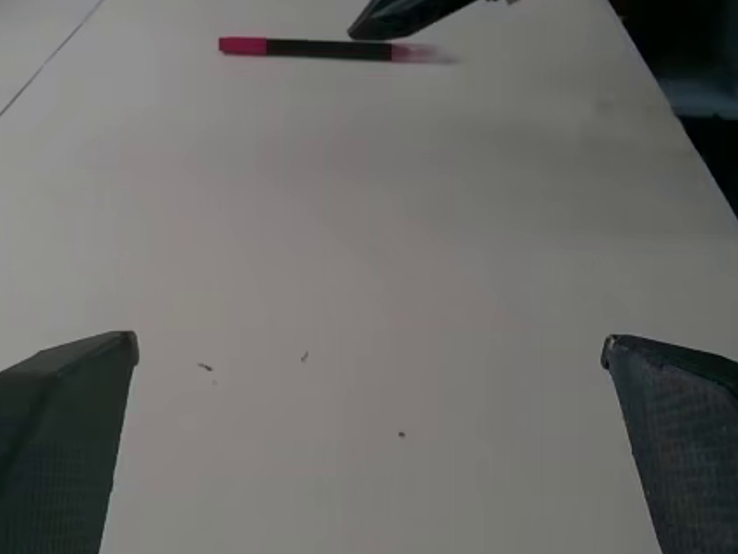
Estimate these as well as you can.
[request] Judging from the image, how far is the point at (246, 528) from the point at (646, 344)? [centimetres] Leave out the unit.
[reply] 11.9
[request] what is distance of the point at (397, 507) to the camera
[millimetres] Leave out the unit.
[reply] 185
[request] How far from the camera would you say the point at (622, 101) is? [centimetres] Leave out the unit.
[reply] 38.9
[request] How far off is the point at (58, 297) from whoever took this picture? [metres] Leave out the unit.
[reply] 0.241
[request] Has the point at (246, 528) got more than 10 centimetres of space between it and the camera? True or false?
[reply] True
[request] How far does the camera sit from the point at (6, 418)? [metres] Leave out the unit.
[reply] 0.067
